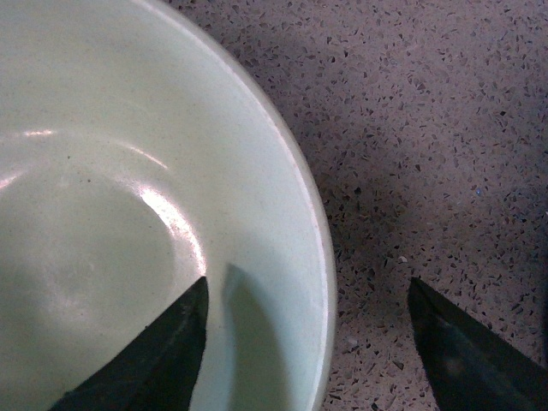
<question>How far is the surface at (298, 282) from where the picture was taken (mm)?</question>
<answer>~78 mm.</answer>
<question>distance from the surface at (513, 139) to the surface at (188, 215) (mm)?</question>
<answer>~132 mm.</answer>
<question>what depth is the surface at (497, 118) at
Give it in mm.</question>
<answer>~138 mm.</answer>
